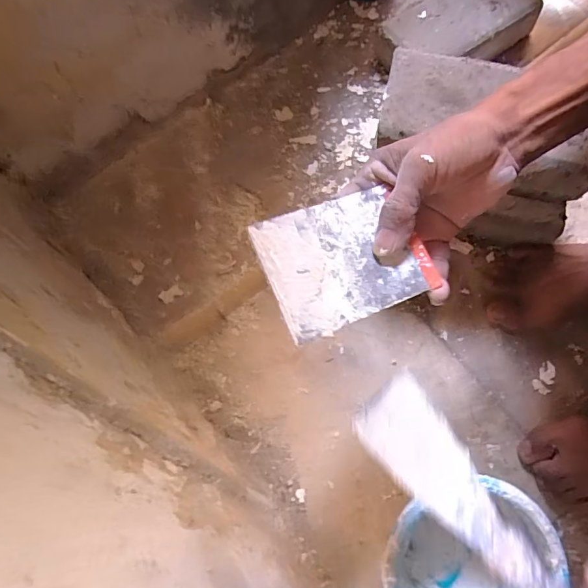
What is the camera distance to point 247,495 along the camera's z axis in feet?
1.629

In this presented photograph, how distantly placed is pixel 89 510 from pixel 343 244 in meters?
0.215

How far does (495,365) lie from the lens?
51.8cm

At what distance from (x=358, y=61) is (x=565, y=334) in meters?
0.457

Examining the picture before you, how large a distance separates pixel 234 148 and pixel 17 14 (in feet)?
0.832

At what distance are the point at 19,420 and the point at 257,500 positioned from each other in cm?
25.8

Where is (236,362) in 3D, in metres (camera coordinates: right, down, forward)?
(-0.058, 0.073, 0.572)

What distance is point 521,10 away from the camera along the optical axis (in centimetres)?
53.9

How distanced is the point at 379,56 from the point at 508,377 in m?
0.462

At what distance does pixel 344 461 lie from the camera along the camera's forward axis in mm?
525

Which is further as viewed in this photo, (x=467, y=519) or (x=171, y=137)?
(x=171, y=137)

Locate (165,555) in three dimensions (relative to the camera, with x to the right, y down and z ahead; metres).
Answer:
(-0.076, 0.166, 0.345)

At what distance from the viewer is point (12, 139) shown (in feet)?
1.802

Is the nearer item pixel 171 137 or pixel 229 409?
pixel 229 409

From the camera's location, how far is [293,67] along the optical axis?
25.27 inches

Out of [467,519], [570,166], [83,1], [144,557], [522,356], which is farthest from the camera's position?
[522,356]

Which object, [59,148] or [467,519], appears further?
[59,148]

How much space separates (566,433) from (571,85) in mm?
347

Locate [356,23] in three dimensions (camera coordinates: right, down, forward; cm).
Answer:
(9.5, -40.3, 65.2)

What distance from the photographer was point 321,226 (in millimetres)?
298

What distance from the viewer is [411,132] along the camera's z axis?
1.306 feet

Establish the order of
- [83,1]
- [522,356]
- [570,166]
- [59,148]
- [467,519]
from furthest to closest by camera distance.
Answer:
[59,148]
[522,356]
[83,1]
[570,166]
[467,519]

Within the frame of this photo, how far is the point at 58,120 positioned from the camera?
1.853 feet
